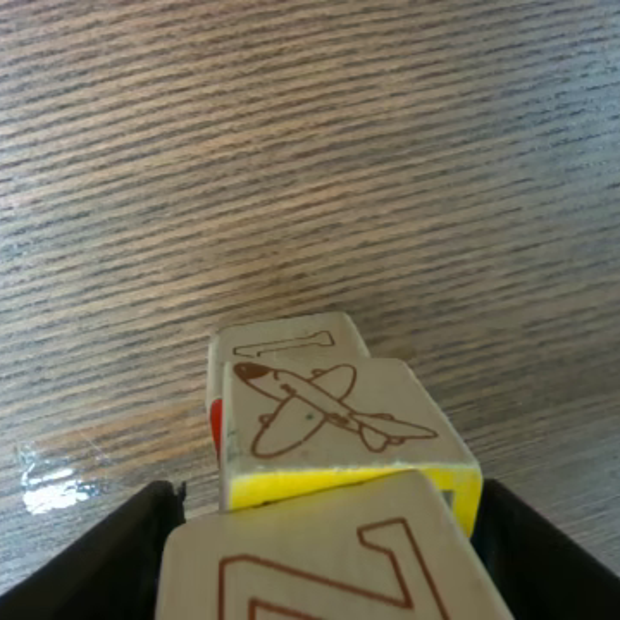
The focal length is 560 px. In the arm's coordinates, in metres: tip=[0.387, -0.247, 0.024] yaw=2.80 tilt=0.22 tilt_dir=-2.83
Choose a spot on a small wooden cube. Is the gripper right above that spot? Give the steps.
Small wooden cube: pixel (353, 551)
Spot straight below the gripper: (300, 411)
Gap right in the image ≈ -0.001 m
Gap up in the image ≈ 0.015 m (measured in the arm's xy plane; from this camera angle, the point appears below the landing spot)
Image right, in the arm's axes = (cos(yaw), sin(yaw)) = (cos(2.80), sin(2.80)) = (-0.942, 0.335)
Image up, in the arm's axes = (-sin(yaw), cos(yaw)) = (-0.335, -0.942)
Move = gap right * image right + gap up * image up = -0.001 * (-0.942, 0.335) + 0.015 * (-0.335, -0.942) = (-0.004, -0.014) m
Goal = tip + move = (0.387, -0.247) + (-0.004, -0.014) = (0.383, -0.261) m
Distance to move = sqrt((-0.004)^2 + (-0.014)^2) = 0.015 m
Lined up (within 0.02 m)? 0.015 < 0.02, so yes
